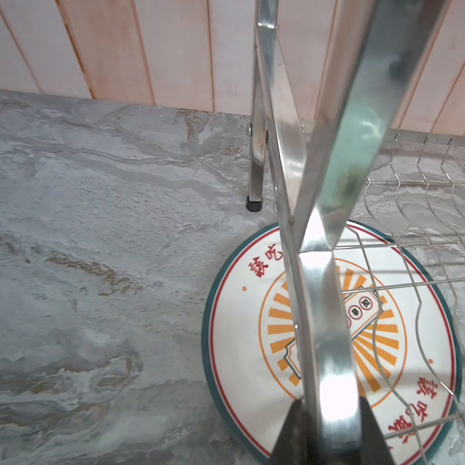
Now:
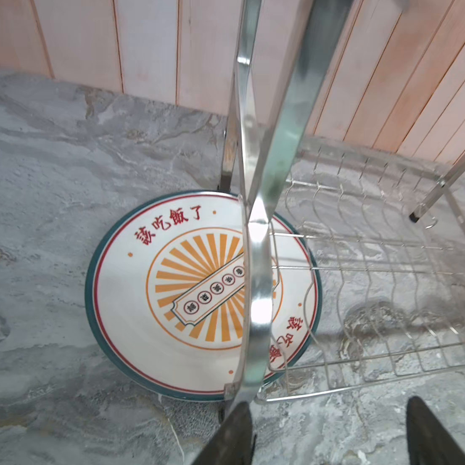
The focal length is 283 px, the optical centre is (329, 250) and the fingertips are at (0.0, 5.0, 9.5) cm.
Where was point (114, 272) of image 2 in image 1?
[229, 308]
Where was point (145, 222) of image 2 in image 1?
[259, 251]
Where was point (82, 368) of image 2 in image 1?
[212, 408]
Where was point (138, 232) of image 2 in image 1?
[252, 263]
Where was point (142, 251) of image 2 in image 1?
[255, 284]
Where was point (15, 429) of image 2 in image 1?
out of view
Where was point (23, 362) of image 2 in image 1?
[158, 401]
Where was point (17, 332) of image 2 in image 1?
[149, 366]
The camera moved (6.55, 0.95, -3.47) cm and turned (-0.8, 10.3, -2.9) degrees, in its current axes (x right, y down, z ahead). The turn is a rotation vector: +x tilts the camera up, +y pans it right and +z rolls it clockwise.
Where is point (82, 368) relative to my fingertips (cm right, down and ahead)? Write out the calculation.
In image 1: (212, 408)
Lens distortion: small
Without the rotation = (212, 408) rotated by (0.8, -10.3, 2.9) degrees = (139, 410)
Disparity in x = 139 − 82 = 57 px
Pixels from centre = 139 − 329 = -190 px
Depth = (focal length × move right − pixels from centre × move ahead) / disparity = (283 × 6.55 − (-190) × (-3.47)) / 57 = (1853.65 − 659.3) / 57 = 1194.35 / 57 = 21.0 cm
Right of the camera ≈ -18.4 cm
Down from the camera ≈ 8.2 cm
Offset = (right, down, depth) − fingertips = (-18.4, 8.2, 21.0) − (0.0, 5.0, 9.5) = (-18.4, 3.2, 11.5) cm
Between the fingers? no
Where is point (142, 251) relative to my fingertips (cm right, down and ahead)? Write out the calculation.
In image 1: (255, 284)
Lens distortion: small
Without the rotation = (255, 284) rotated by (0.8, -10.3, 2.9) degrees = (196, 277)
Disparity in x = 196 − 142 = 54 px
Pixels from centre = 196 − 329 = -133 px
Depth = (focal length × move right − pixels from centre × move ahead) / disparity = (283 × 6.55 − (-133) × (-3.47)) / 54 = (1853.65 − 461.51) / 54 = 1392.14 / 54 = 25.8 cm
Right of the camera = (x − centre x) × depth / focal length = (142 − 329) × 25.8 / 283 = -17.0 cm
Down from the camera = (y − centre y) × depth / focal length = (251 − 250) × 25.8 / 283 = 0.1 cm
Offset = (right, down, depth) − fingertips = (-17.0, 0.1, 25.8) − (0.0, 5.0, 9.5) = (-17.0, -4.9, 16.3) cm
Between the fingers? no
